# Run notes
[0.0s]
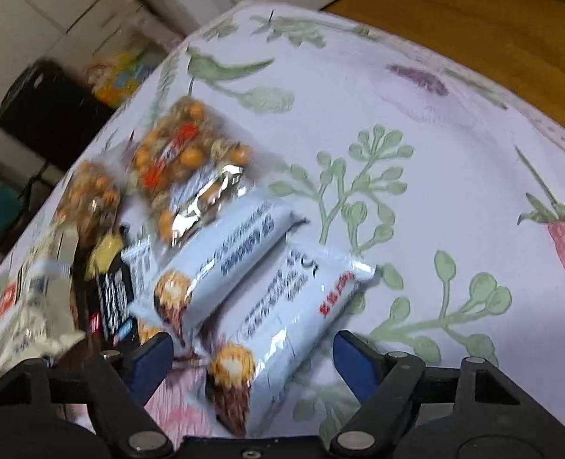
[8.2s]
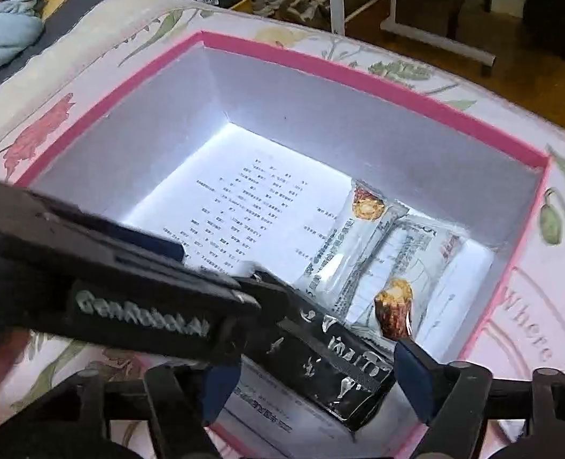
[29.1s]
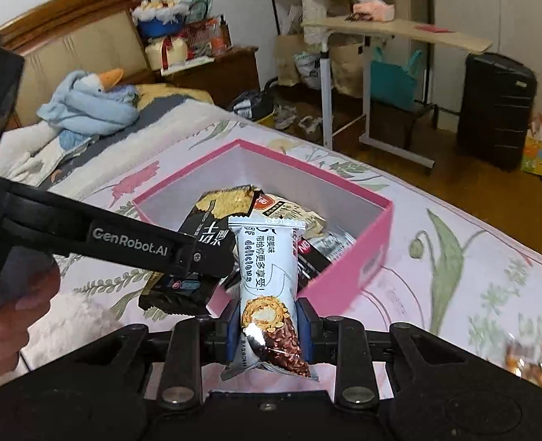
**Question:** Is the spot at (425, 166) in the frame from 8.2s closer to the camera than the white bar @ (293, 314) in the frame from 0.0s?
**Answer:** No

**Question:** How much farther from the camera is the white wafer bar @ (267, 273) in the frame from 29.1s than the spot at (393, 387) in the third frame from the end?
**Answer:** 67 mm

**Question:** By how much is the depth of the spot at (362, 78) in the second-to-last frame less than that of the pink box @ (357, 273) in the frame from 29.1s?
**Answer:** 86 mm

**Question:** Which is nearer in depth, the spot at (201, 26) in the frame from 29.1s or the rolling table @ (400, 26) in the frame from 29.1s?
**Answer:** The rolling table @ (400, 26) in the frame from 29.1s

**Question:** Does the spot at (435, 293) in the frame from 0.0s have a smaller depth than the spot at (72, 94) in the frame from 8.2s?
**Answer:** Yes

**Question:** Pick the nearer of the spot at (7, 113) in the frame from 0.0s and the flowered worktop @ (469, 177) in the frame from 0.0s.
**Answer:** The flowered worktop @ (469, 177) in the frame from 0.0s

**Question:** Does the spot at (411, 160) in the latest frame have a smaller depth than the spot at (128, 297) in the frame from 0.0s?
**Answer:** No

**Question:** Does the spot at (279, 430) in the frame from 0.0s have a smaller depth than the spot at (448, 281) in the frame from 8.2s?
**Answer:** Yes

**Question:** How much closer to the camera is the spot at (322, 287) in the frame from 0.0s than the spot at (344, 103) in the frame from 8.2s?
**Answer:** 119 mm

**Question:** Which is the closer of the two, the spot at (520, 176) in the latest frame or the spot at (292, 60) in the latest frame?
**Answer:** The spot at (520, 176) in the latest frame

